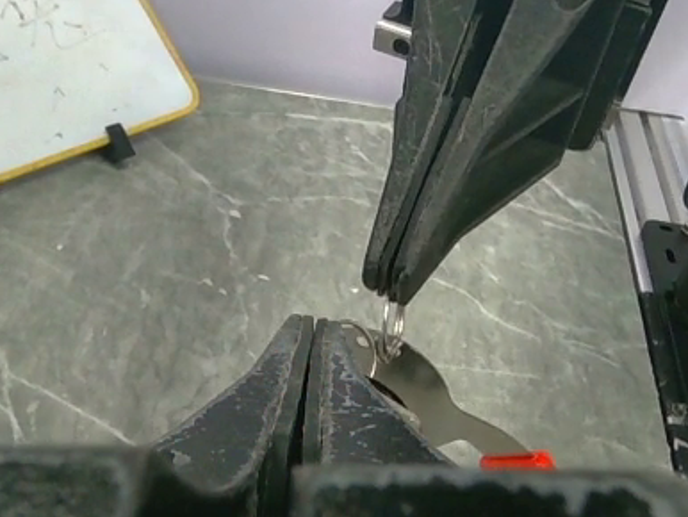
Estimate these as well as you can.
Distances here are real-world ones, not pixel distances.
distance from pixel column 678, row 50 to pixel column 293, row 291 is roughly 18.3 inches
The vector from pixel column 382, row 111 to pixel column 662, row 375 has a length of 14.2 inches.
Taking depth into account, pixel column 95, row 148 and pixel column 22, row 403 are 9.3 inches apart.
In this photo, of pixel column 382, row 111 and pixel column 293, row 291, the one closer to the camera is pixel column 293, row 291.
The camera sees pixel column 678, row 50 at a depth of 26.8 inches.
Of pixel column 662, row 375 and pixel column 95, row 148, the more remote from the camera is pixel column 95, row 148.
